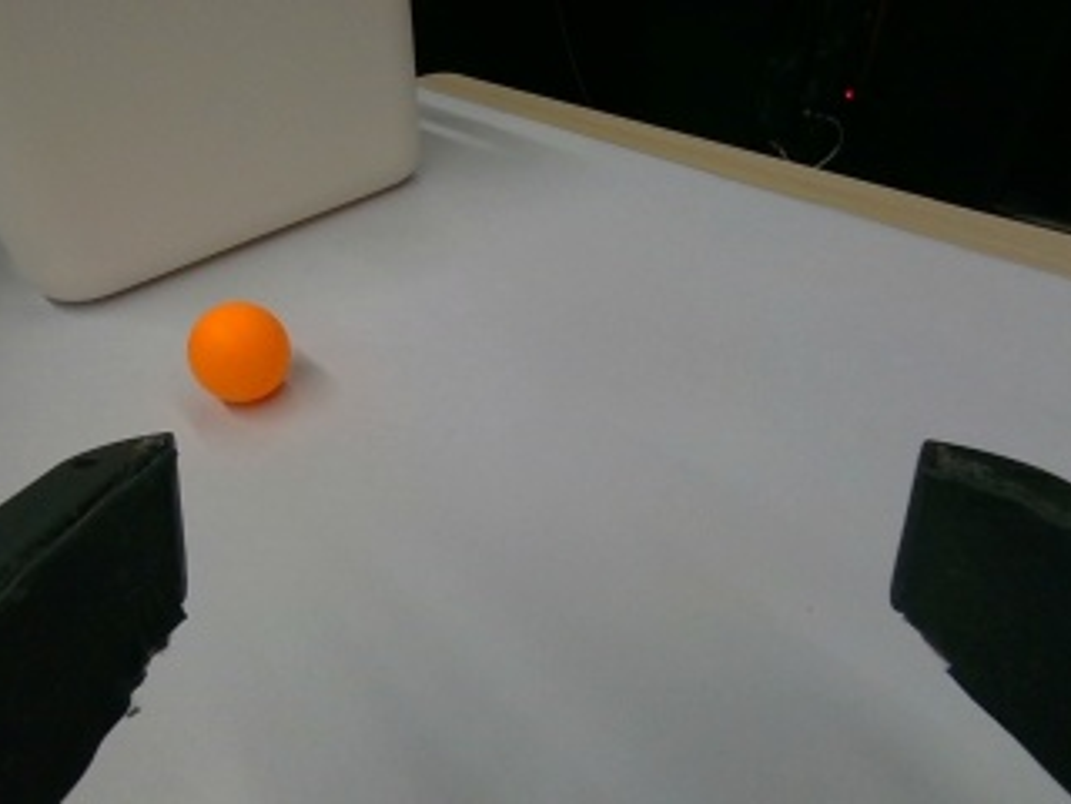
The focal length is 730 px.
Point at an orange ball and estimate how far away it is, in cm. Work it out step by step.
Pixel: (242, 350)
Opposite edges: (203, 315), (274, 386)
Size in pixels = sqrt((274 - 203)**2 + (386 - 315)**2) = 100 px
Actual size ~ 3.8 cm
Depth = focal length * actual size / size in pixels = 730 * 3.8 / 100 = 27.7 cm
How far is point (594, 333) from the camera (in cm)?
31.7
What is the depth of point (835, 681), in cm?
18.6
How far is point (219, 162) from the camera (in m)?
0.374
